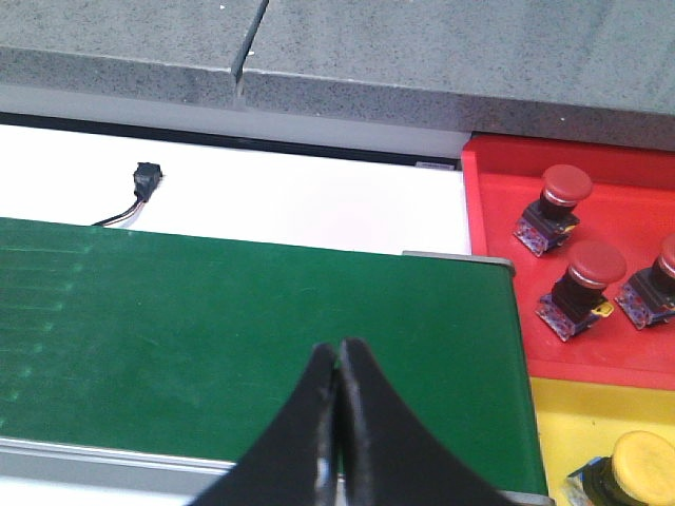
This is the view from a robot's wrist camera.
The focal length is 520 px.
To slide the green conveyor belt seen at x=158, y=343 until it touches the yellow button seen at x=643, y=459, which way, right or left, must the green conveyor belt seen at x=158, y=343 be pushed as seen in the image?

right

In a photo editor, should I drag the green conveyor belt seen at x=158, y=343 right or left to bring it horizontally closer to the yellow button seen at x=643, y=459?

right

